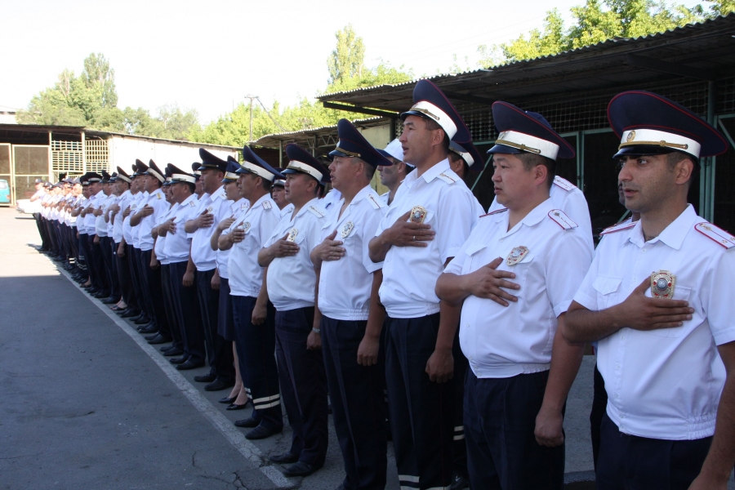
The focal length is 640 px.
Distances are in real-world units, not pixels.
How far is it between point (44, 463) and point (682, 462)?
4072mm

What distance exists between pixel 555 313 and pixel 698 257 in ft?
2.14

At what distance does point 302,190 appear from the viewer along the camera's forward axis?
14.9 ft

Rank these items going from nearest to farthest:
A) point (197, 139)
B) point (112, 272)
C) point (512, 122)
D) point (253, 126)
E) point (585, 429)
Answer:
point (512, 122)
point (585, 429)
point (112, 272)
point (253, 126)
point (197, 139)

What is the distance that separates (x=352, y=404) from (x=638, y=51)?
577cm

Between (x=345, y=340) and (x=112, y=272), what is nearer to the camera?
(x=345, y=340)

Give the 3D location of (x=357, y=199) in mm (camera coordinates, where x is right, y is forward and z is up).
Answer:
(-61, 3836, 272)

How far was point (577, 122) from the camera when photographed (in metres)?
10.4

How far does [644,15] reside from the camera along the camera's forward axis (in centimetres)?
2347

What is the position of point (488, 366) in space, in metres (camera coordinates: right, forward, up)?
(0.49, 2.57, -0.49)

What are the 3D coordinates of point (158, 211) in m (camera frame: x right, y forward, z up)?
(-2.76, 8.44, 0.45)

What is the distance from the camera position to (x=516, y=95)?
10.9 metres

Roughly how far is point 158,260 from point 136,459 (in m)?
3.44

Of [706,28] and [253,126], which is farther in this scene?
[253,126]

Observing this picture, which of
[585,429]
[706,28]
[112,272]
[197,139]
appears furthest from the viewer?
[197,139]

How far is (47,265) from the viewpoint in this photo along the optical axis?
15844 millimetres

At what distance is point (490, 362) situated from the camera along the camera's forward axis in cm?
254

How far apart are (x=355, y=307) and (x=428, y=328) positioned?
62 centimetres

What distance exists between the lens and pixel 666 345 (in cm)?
196

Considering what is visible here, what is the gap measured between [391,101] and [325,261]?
848 cm

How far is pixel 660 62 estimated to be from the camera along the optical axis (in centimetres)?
749

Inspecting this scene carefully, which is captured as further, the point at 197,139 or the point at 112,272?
the point at 197,139

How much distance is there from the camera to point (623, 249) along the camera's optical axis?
7.14ft
